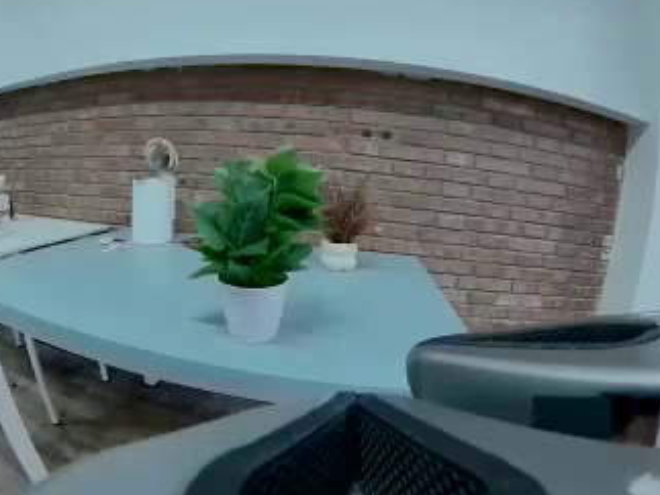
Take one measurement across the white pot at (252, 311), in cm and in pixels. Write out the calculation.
Physical span ≈ 7.8 cm
Edges: (226, 313), (281, 311)
Span in pixels = sqrt((281 - 226)^2 + (313 - 311)^2) = 55 px
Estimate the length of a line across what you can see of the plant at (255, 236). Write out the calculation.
Physical span ≈ 17.4 cm
Edges: (255, 160), (255, 287)
Span in pixels = 287 - 160 = 127 px
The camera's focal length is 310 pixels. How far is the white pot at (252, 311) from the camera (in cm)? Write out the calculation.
Distance = focal length * physical span / span in pixels = 310 * 7.8 / 55 = 44.0 cm
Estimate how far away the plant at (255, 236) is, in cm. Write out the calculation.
Distance = focal length * physical span / span in pixels = 310 * 17.4 / 127 = 42.5 cm
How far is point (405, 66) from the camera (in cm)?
90.7
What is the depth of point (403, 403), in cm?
9.1
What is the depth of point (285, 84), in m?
1.03
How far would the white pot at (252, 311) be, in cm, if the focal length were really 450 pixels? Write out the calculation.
Distance = focal length * physical span / span in pixels = 450 * 7.8 / 55 = 63.8 cm
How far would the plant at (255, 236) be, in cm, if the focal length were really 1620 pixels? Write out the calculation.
Distance = focal length * physical span / span in pixels = 1620 * 17.4 / 127 = 222.0 cm
